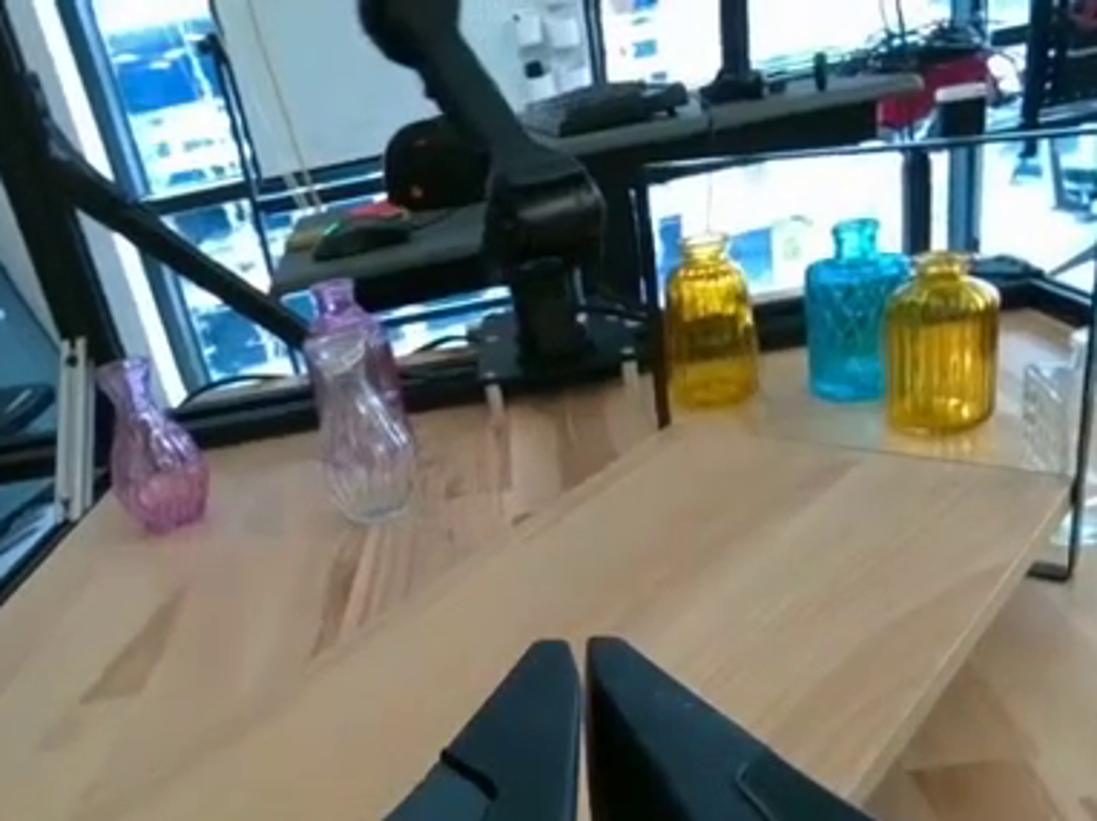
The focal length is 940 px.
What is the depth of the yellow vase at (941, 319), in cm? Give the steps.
Actual span ≈ 10.1 cm
Edge pixels: (941, 254), (941, 432)
Span in pixels = 432 - 254 = 178 px
Depth = focal length × actual span / span in pixels = 940 × 10.1 / 178 = 53.3 cm
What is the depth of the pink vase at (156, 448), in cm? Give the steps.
Actual span ≈ 11.2 cm
Edge pixels: (145, 360), (167, 531)
Span in pixels = √((167 - 145)² + (531 - 360)²) = 172 px
Depth = focal length × actual span / span in pixels = 940 × 11.2 / 172 = 61.2 cm
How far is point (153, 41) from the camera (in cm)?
332.2
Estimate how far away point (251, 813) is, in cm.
29.1
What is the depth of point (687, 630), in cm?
33.5
